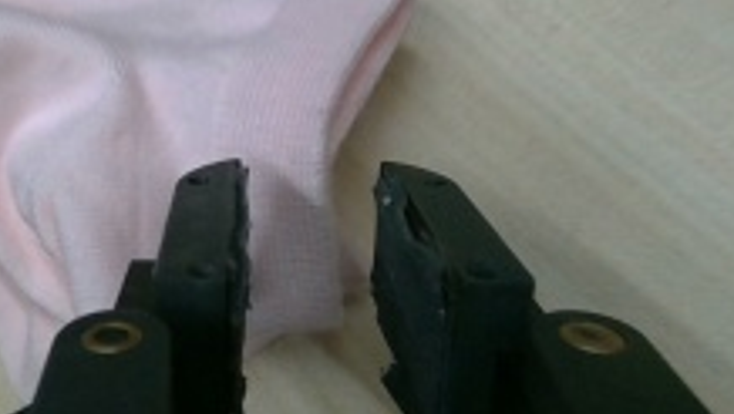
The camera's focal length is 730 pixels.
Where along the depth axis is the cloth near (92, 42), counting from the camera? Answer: 12.8 centimetres
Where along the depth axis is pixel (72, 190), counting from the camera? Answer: 11.2 centimetres
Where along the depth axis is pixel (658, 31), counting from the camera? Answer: 13.0 centimetres
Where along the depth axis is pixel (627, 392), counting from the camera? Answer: 6.7 centimetres
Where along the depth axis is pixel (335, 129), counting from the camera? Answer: 10.5 centimetres
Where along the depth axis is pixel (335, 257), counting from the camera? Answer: 10.2 centimetres
